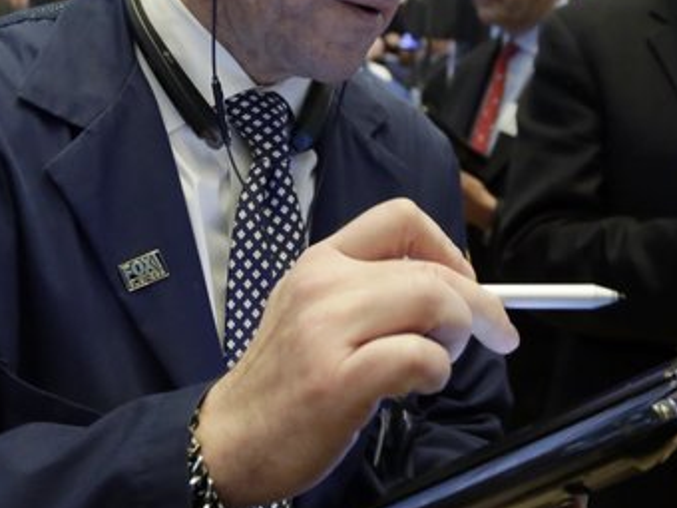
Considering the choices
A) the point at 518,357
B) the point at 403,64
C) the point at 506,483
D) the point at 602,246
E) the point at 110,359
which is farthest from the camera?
the point at 403,64

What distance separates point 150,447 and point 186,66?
1.47 ft

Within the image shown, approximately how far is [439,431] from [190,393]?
0.44 meters

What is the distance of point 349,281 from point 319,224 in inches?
16.8

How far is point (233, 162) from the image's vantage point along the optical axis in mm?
1185

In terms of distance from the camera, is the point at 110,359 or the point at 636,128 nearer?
the point at 110,359

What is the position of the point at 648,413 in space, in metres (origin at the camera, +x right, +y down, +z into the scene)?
(0.17, 0.09, 0.77)

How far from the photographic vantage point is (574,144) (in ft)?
7.38

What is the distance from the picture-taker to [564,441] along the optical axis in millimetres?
789

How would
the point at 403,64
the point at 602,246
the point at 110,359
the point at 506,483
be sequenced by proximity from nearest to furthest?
the point at 506,483
the point at 110,359
the point at 602,246
the point at 403,64

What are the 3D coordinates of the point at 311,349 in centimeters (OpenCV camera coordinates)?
(-2, 6, 81)

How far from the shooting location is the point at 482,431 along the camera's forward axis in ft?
4.31

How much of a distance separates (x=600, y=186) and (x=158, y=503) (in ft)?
5.05

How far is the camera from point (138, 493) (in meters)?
0.85

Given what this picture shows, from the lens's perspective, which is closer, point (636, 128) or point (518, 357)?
point (636, 128)

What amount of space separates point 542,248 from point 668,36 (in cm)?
42

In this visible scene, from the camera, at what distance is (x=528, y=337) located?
10.3 ft

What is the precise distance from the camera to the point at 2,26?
3.93ft

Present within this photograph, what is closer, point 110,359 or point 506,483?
point 506,483

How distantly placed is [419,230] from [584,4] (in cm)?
157

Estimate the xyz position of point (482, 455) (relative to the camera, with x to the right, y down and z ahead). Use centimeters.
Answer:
(9, 13, 86)

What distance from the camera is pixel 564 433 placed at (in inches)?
31.8

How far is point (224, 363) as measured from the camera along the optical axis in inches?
43.4
